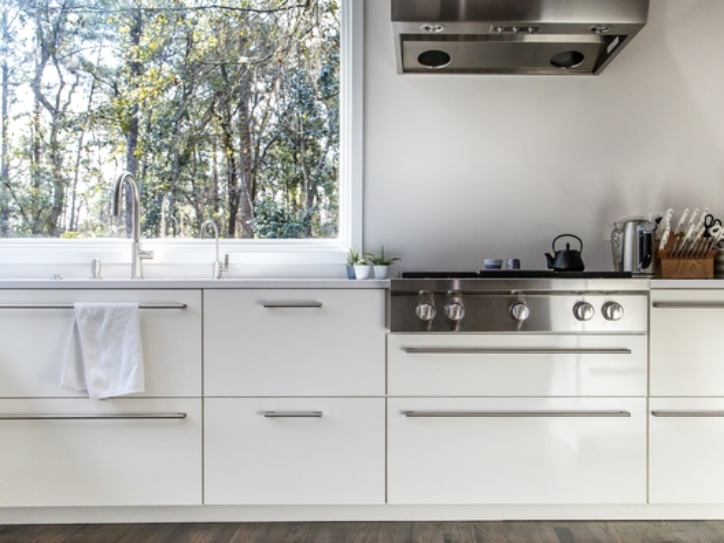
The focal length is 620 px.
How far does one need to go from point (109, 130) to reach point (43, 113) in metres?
0.31

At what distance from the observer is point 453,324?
2.10 meters

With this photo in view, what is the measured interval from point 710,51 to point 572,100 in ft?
2.04

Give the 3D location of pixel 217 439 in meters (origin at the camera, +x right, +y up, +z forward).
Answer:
(-0.49, -0.57, 2.09)

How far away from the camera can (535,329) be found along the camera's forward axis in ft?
6.95

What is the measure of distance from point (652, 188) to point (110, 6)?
2.46 metres

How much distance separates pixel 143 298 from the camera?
6.79 feet

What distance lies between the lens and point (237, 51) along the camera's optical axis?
2.68m

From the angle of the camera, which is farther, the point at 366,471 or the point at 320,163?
the point at 320,163

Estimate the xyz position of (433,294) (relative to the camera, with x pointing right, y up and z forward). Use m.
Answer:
(0.24, -0.08, 2.10)

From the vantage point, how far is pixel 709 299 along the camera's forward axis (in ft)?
7.09

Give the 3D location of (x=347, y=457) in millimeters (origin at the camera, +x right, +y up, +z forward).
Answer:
(-51, -631, 2117)

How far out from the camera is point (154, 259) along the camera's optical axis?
259cm

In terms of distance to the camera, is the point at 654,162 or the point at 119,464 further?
the point at 654,162

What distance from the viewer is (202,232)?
2675 millimetres

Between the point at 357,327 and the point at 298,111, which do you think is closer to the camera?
the point at 357,327

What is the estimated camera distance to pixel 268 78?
106 inches

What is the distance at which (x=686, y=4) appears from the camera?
8.78ft

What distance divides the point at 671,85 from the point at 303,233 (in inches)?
66.3

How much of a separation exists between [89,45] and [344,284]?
5.35 ft

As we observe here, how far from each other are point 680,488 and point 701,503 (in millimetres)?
113
